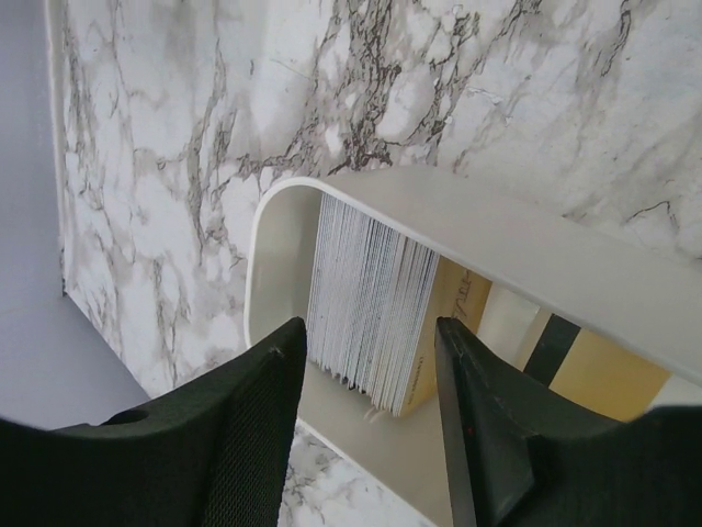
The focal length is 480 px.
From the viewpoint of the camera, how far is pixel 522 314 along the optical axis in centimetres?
19.4

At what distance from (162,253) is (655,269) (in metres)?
0.36

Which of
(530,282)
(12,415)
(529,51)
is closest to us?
(530,282)

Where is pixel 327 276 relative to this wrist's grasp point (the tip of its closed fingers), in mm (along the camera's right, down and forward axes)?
(-15, -15, 42)

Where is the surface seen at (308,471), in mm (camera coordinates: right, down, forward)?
(-30, 152, 348)

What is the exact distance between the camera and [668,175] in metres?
0.16

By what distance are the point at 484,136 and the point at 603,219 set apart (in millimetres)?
59

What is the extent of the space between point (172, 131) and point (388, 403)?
257 millimetres

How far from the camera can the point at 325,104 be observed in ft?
0.82

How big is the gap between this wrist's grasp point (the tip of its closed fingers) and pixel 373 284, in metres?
0.03

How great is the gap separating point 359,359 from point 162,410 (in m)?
0.12

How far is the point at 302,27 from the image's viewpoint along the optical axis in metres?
0.25

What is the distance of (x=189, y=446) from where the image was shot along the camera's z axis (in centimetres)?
6.3

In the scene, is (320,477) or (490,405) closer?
(490,405)

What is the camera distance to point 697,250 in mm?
156

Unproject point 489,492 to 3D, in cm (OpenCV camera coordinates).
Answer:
(2.1, 3.5, 7.0)

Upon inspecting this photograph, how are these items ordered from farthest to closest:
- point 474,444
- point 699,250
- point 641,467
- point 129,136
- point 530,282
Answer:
1. point 129,136
2. point 699,250
3. point 530,282
4. point 474,444
5. point 641,467

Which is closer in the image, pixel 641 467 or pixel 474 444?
pixel 641 467

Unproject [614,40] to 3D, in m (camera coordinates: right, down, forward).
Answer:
(0.092, -0.078, 0.158)

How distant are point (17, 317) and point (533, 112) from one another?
623 mm

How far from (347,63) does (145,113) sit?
0.20 meters

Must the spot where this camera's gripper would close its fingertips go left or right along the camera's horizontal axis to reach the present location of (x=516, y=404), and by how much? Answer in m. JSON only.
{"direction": "right", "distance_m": 0.022}

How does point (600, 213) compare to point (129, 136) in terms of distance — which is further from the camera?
point (129, 136)

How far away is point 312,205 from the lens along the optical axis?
18.1 cm

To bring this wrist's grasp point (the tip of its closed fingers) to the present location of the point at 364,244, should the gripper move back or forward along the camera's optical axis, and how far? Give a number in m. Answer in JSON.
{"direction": "forward", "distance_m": 0.026}

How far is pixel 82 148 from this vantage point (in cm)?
44.8

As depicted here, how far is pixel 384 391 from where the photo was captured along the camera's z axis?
19.3 cm
